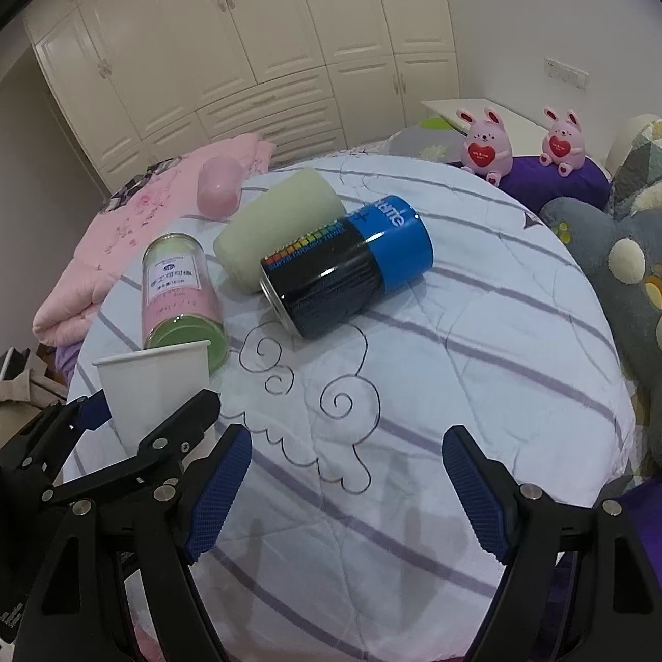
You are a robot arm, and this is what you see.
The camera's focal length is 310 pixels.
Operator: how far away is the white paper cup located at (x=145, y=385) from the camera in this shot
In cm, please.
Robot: 13.8
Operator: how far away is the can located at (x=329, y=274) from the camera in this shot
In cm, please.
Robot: 18.7
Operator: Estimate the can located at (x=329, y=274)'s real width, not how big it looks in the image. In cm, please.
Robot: 6.0
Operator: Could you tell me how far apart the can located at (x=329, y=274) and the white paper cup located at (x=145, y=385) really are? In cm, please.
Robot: 12.3
